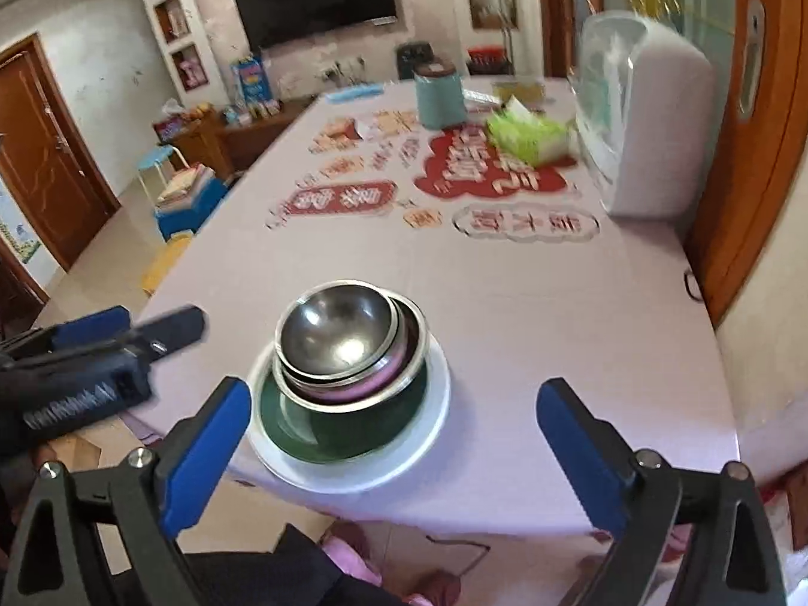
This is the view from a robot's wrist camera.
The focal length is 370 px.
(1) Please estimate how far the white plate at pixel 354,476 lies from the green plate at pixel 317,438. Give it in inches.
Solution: Around 1.9 inches, point to point.
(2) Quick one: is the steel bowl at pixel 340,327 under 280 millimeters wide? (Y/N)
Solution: Y.
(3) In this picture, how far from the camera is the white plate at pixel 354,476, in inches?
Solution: It's about 11.8 inches away.
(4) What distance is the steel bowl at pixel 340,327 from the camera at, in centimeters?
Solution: It's roughly 33.1 centimeters from the lens.
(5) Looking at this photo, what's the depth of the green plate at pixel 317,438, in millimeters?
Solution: The green plate at pixel 317,438 sits about 310 millimeters away.
